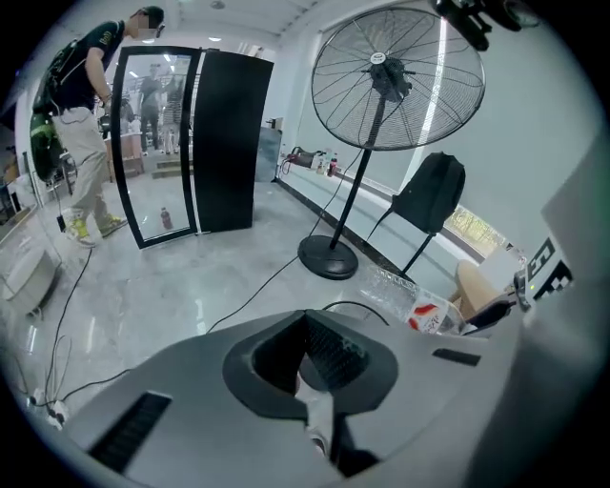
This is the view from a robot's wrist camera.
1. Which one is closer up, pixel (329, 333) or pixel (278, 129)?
pixel (329, 333)
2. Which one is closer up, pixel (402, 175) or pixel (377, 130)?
pixel (377, 130)
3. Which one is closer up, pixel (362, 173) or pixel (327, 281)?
pixel (362, 173)
